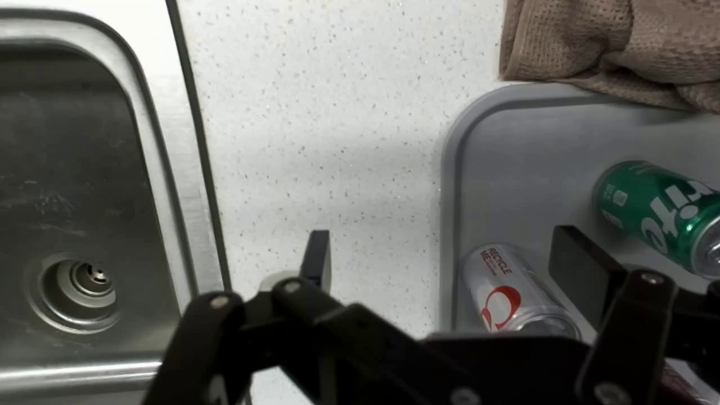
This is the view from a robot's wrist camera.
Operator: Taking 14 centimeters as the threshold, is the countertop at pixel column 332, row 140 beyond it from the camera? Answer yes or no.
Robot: Yes
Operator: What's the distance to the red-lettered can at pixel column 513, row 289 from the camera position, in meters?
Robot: Estimated at 0.296 meters.
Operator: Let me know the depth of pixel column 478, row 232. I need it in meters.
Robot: 0.360 meters, roughly.
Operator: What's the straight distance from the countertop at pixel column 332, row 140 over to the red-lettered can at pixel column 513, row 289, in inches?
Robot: It comes to 6.9 inches.
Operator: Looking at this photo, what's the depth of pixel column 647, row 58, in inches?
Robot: Depth: 9.6 inches.
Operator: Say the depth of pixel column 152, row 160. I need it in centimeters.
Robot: Its depth is about 32.2 centimeters.
